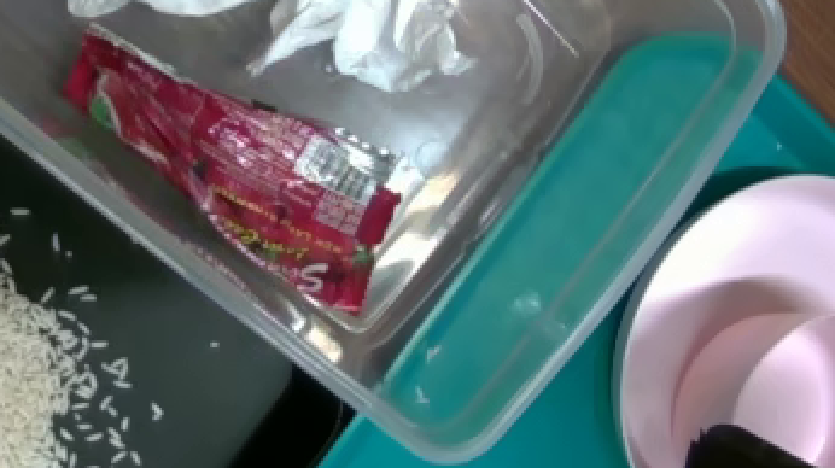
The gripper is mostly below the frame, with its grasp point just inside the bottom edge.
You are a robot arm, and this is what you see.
> To center the tub at <676, 8> on the gripper's axis, what sideways and vertical motion is required?
Approximately 5.1 in right and 0.2 in up.
> How far should the end effector advance along its axis to be level with the tub at <676, 8>?
8.1 in in the pointing direction.
